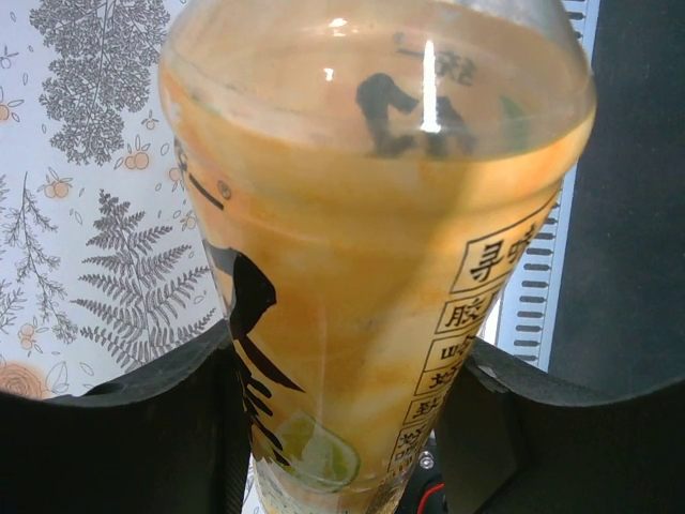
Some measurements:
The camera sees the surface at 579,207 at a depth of 287 millimetres.
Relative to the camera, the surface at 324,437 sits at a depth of 86 millimetres.
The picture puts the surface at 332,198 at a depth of 53 millimetres.
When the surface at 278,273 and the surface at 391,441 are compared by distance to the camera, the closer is the surface at 278,273.
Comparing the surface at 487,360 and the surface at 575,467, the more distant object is the surface at 487,360.
